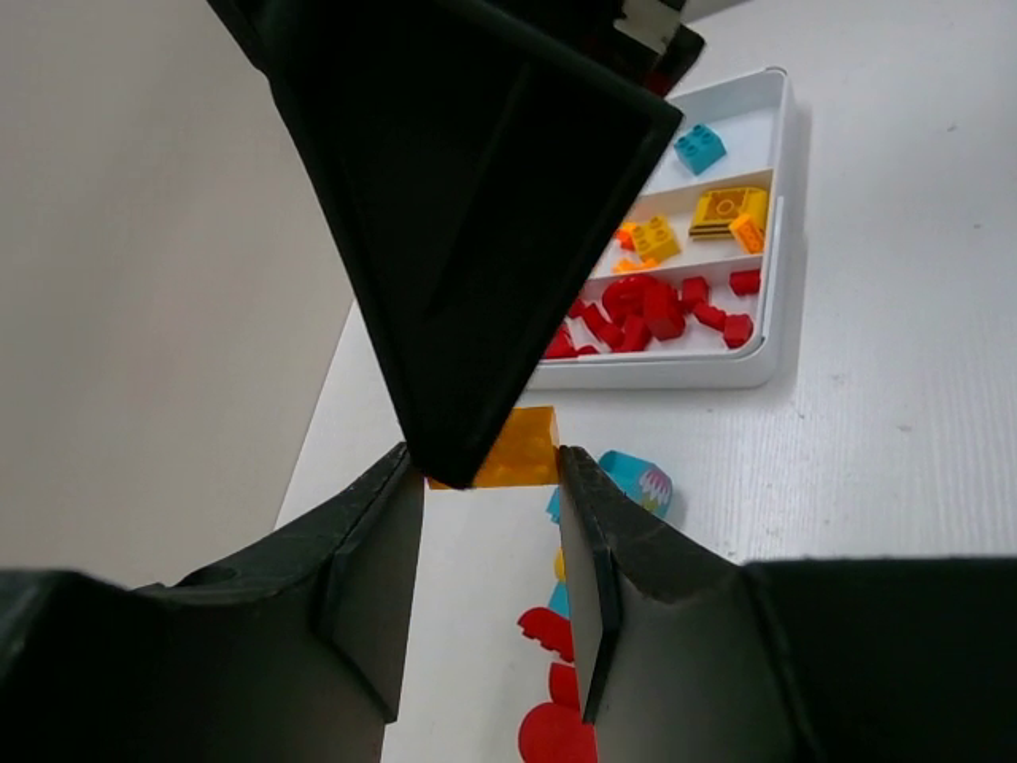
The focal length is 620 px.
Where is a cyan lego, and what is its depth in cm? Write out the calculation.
Position in the image: (701, 150)
Opposite edges: (682, 162), (715, 136)
Size in pixels = √((715 − 682)² + (162 − 136)²) = 42 px
True size ≈ 3.4 cm
Distance = focal length × true size / size in pixels = 620 × 3.4 / 42 = 50.2 cm
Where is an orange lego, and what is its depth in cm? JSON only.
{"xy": [525, 453], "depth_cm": 14.1}
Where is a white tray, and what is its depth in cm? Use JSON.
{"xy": [750, 110], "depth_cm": 54.3}
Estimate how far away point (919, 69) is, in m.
0.482
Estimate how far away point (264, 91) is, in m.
0.664
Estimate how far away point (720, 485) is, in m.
0.429
